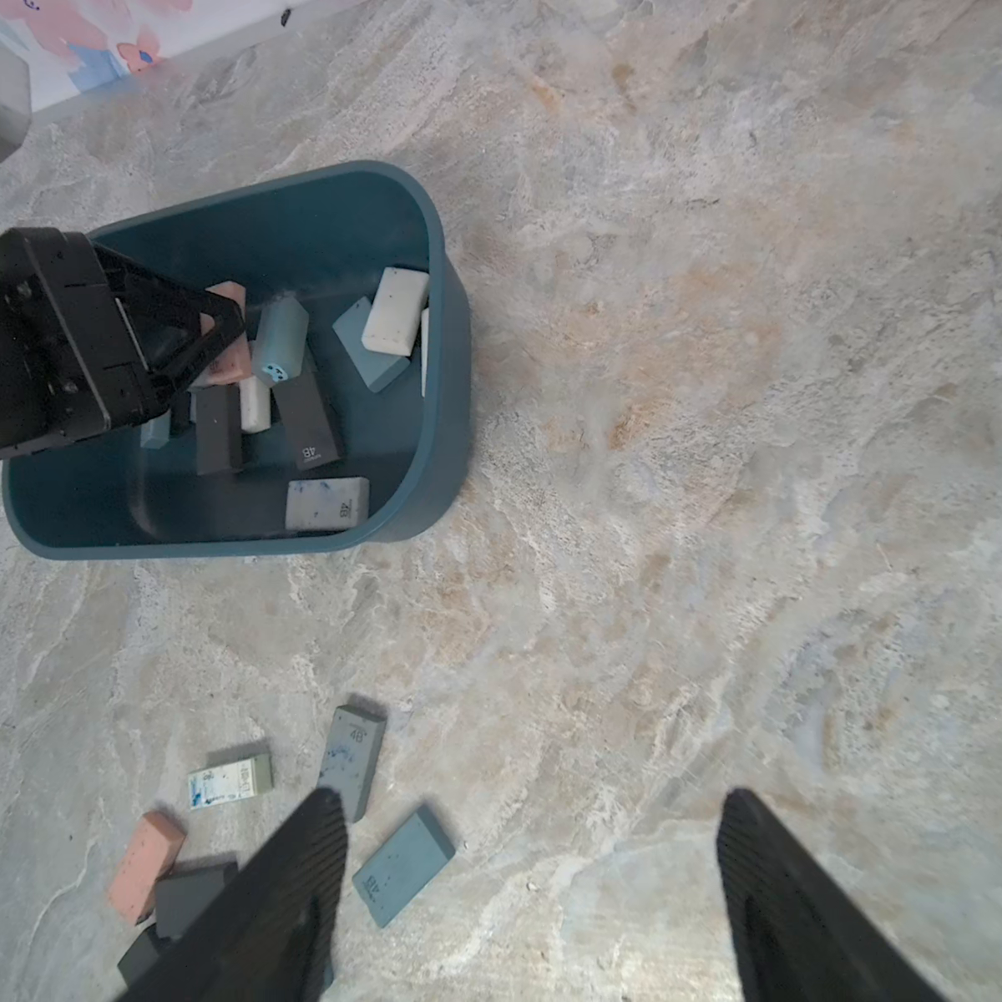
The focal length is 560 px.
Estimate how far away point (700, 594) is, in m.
0.24
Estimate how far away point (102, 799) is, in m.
0.32
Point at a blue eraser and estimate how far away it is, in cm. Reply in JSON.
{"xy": [418, 850], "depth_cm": 25.1}
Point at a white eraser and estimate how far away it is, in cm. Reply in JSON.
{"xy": [402, 290], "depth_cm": 29.2}
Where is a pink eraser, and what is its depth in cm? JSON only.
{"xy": [157, 837], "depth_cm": 29.1}
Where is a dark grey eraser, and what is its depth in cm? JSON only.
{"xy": [218, 422], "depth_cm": 30.4}
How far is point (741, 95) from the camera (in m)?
0.28
